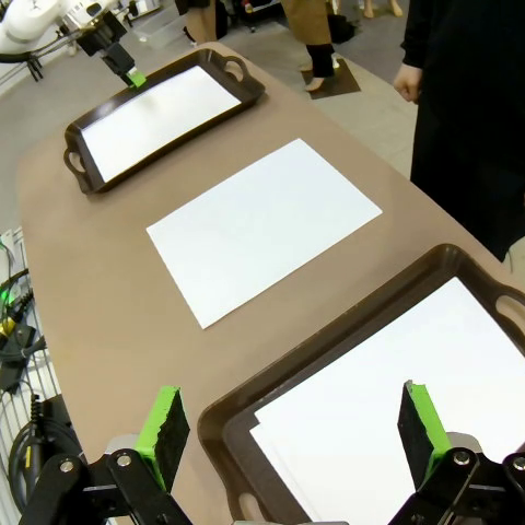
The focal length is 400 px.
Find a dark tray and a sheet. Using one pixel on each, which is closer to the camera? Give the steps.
Dark tray: pixel (246, 473), depth ≈ 39.8 cm
Sheet: pixel (234, 241), depth ≈ 55.8 cm
Comparison: 39.8 < 55.8
Closer: dark tray
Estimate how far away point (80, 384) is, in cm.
48.2
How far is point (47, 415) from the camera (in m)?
0.606
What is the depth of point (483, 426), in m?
0.384
